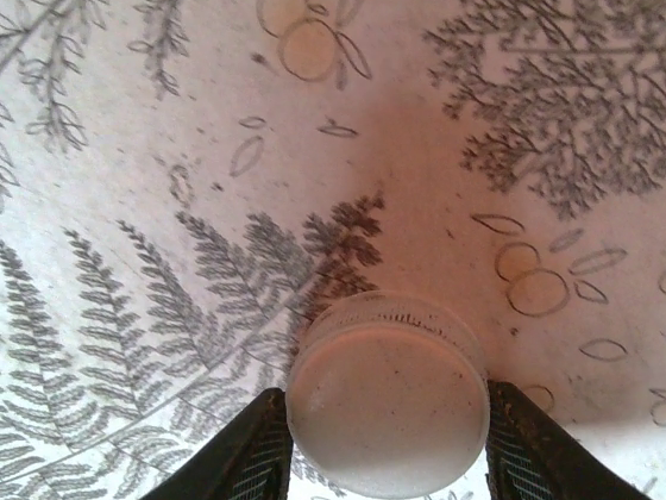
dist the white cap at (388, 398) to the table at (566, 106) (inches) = 2.3
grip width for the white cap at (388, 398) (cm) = 3.8
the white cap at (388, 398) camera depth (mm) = 85
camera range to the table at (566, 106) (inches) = 3.0
